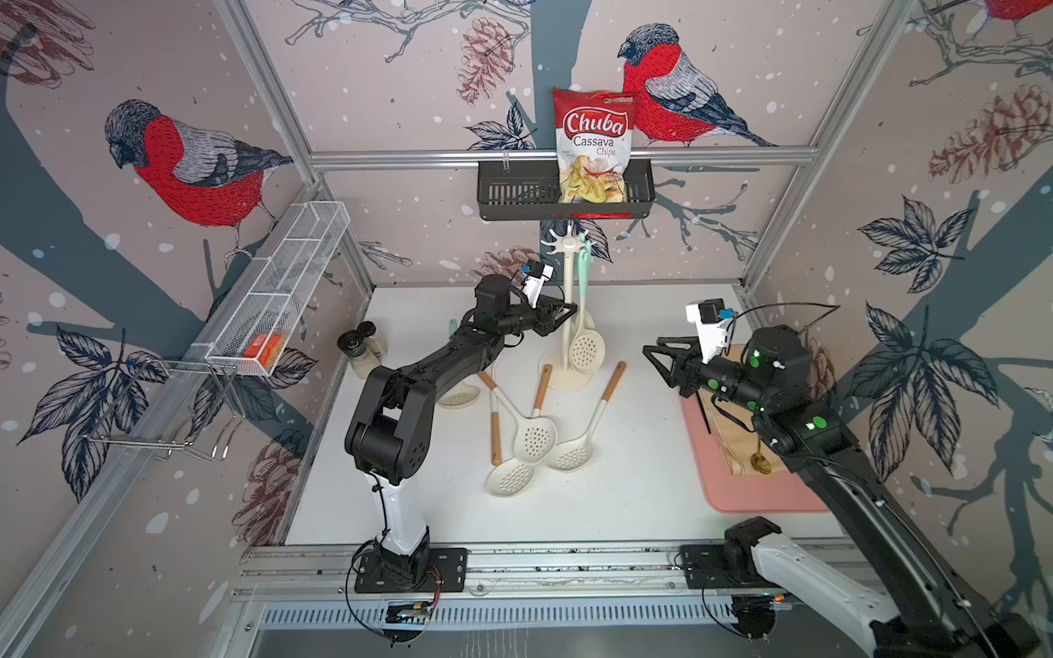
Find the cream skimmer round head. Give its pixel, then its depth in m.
(514, 476), 0.848 m
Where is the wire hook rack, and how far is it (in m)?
(171, 406), 0.573 m
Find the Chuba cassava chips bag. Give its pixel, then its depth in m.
(595, 130), 0.830 m
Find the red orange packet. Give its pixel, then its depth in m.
(266, 348), 0.668 m
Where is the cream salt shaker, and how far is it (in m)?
(377, 347), 1.027 m
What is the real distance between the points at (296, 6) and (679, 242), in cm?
104.8
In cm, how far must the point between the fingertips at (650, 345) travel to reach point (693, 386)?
10.5
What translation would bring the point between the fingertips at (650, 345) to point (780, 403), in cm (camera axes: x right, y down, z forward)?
12.2, 6.4, -16.7
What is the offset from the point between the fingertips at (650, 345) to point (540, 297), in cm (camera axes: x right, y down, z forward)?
-18.9, -8.7, 11.0
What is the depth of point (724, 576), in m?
0.73
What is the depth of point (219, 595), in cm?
70.1
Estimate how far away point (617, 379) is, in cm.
100.1
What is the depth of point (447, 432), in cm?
92.6
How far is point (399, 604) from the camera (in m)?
0.73
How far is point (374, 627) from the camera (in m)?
0.69
